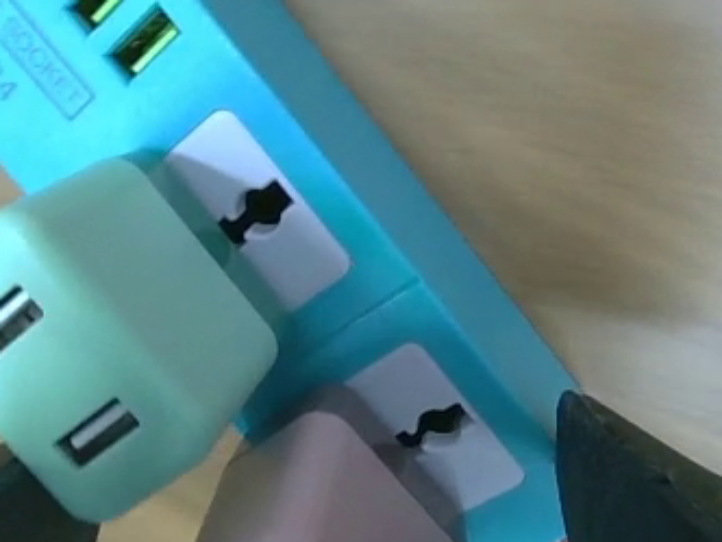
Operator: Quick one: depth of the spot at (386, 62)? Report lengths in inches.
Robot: It's roughly 6.4in from the lens.
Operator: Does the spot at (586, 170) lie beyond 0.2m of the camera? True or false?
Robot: False
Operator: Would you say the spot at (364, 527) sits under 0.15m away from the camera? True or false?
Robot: True
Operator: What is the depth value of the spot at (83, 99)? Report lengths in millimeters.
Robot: Roughly 133mm.
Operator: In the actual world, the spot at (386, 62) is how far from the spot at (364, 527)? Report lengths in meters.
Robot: The distance is about 0.086m.
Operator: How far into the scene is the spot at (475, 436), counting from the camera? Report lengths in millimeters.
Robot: Around 143mm.
